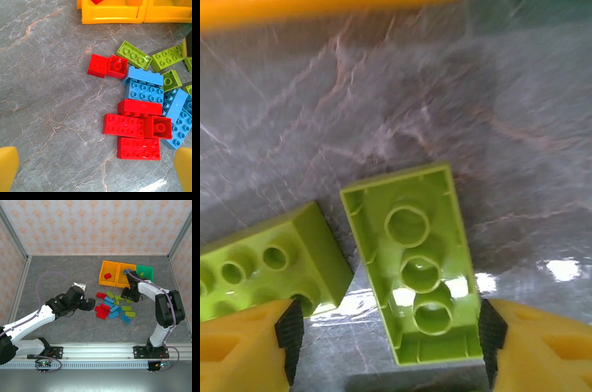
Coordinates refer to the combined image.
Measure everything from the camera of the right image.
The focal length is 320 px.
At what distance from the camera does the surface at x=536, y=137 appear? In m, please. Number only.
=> 0.093
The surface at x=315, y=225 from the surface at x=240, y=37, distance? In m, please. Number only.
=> 0.063
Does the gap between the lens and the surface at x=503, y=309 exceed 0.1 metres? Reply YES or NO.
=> NO
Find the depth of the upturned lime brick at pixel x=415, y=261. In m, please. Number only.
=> 0.102
